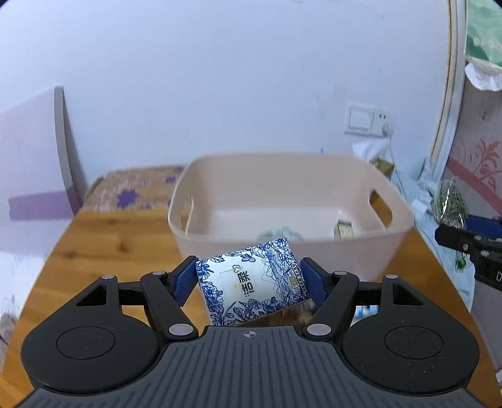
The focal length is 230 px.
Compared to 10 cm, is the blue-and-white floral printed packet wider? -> no
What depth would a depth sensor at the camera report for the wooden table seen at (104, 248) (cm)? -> Approximately 35.1 cm.
